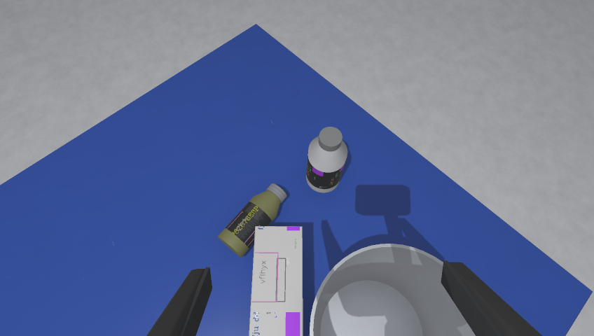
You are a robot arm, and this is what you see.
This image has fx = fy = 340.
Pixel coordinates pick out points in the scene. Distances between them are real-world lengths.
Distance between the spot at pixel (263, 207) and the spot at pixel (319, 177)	9.2 centimeters
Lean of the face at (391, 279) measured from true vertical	9°
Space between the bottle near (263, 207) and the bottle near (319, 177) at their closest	4.4 centimeters
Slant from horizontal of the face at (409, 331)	0°
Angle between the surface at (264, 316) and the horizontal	0°
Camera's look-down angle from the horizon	64°
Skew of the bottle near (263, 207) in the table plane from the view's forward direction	37°
